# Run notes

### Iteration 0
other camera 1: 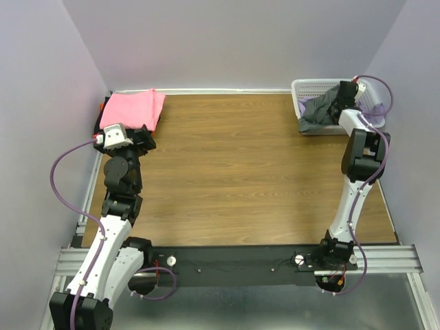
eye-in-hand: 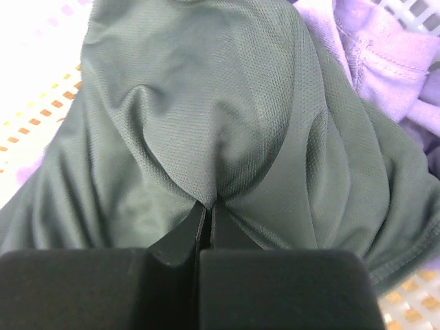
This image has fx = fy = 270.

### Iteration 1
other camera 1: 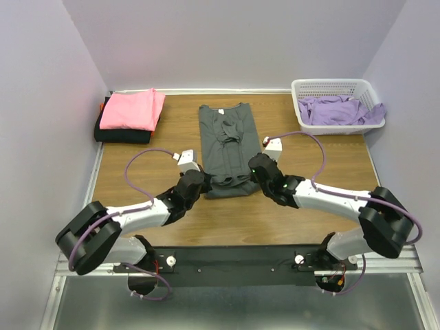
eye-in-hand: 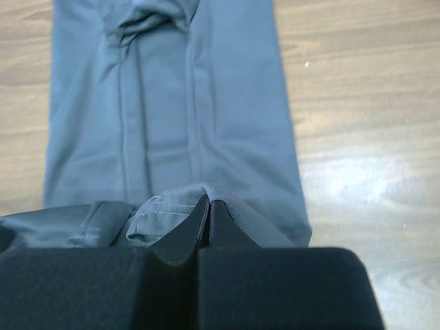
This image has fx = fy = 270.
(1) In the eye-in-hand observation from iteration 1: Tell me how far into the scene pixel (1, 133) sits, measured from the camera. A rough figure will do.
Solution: ~12 in
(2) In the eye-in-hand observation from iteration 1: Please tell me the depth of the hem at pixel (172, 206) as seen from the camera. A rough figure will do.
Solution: ~7 in
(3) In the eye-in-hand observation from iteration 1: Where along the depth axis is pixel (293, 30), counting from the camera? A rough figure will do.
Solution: ~10 in
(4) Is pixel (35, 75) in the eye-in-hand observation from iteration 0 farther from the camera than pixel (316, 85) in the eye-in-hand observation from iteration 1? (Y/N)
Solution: N
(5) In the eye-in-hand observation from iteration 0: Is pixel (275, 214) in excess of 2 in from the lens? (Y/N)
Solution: Y
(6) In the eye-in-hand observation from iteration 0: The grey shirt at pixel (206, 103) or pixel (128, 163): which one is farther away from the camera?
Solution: Pixel (128, 163)
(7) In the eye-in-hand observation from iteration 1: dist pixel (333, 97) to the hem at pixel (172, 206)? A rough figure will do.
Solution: ~7 in
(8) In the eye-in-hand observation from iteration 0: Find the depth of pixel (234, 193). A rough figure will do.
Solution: ~5 in
